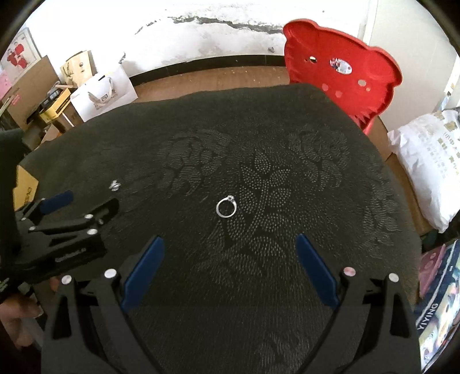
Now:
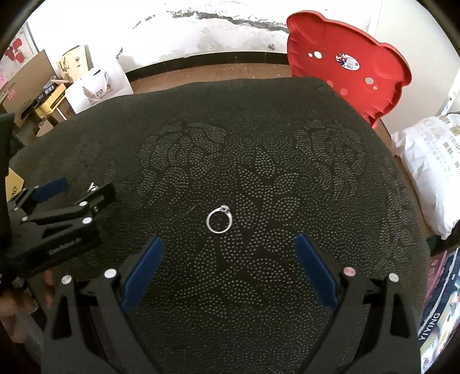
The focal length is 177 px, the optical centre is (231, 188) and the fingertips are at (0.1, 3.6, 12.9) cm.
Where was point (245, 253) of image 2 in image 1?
[247, 232]
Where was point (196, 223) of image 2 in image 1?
[207, 210]
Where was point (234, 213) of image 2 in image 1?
[238, 201]
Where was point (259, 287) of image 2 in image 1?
[259, 260]
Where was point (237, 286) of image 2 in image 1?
[242, 259]
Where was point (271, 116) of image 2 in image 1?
[268, 123]
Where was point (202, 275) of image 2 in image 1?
[213, 251]
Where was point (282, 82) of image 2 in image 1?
[277, 90]
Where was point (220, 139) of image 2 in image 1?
[226, 143]
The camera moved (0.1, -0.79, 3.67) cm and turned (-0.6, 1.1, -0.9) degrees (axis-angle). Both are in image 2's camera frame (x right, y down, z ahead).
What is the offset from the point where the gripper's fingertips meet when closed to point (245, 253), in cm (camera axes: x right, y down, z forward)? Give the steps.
In image 1: (247, 232)
Lens distortion: small
Without the rotation = (247, 232) rotated by (0.6, -1.1, 0.9) degrees = (243, 230)
Disparity in y = 230 − 253 = -23 px
Pixels from centre = 230 − 188 = 42 px
Depth = (focal length × move down − pixels from centre × move ahead) / disparity = (177 × (-0.79) − 42 × 3.67) / (-23) = (-139.83 − 154.14) / (-23) = -293.97 / (-23) = 12.8 cm
Right of the camera ≈ 1.1 cm
Down from the camera ≈ 4.9 cm
Offset = (right, down, depth) − fingertips = (1.1, 4.9, 12.8) − (0.1, 3.6, 12.9) = (1.0, 1.3, -0.1) cm
Would the fingertips close on that exact spot? maybe
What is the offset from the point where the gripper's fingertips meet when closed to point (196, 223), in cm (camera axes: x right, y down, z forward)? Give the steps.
In image 1: (207, 210)
Lens distortion: small
Without the rotation = (207, 210) rotated by (0.6, -1.1, 0.9) degrees = (203, 208)
Disparity in y = 208 − 223 = -15 px
Pixels from centre = 208 − 188 = 20 px
Depth = (focal length × move down − pixels from centre × move ahead) / disparity = (177 × (-0.79) − 20 × 3.67) / (-15) = (-139.83 − 73.4) / (-15) = -213.23 / (-15) = 14.2 cm
Right of the camera = (x − centre x) × depth / focal length = (196 − 231) × 14.2 / 177 = -2.8 cm
Down from the camera = (y − centre y) × depth / focal length = (223 − 188) × 14.2 / 177 = 2.8 cm
Offset = (right, down, depth) − fingertips = (-2.8, 2.8, 14.2) − (0.1, 3.6, 12.9) = (-2.9, -0.8, 1.3) cm
Would the fingertips close on that exact spot? maybe
